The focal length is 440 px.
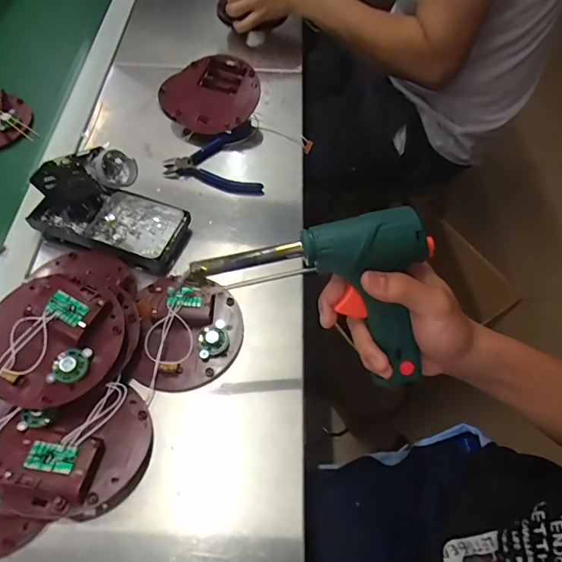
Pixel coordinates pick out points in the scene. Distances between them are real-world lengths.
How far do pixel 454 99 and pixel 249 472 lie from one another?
68.1 centimetres

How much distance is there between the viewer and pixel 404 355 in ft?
1.185

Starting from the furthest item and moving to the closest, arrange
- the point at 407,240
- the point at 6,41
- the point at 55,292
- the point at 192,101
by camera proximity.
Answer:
the point at 6,41 > the point at 192,101 > the point at 55,292 > the point at 407,240

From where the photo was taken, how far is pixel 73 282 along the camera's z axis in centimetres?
41.4

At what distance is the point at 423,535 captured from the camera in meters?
0.471

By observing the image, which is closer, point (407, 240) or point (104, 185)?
point (407, 240)

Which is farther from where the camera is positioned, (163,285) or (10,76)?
(10,76)

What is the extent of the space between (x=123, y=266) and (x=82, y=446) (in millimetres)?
198

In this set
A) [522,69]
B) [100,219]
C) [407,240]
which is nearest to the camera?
[407,240]

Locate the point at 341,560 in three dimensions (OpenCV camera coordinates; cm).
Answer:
(6.5, 29.6, 47.7)

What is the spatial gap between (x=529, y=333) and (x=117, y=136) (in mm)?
1423

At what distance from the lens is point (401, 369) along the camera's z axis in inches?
14.31

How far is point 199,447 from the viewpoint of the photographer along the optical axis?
1.777 ft

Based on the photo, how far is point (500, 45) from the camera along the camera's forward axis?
2.237 ft

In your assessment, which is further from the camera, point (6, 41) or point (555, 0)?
point (6, 41)

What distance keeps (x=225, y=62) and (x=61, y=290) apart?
41.3cm

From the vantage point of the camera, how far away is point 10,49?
49.27 inches

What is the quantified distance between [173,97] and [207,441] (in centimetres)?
47.6

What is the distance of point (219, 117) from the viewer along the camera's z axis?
1.985 feet

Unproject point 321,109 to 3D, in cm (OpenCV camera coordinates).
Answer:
(9.2, -39.0, 100.1)

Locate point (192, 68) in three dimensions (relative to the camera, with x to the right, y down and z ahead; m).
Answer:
(-0.129, -0.307, 0.636)

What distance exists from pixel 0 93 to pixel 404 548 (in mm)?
775

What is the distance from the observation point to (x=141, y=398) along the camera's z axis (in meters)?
0.410
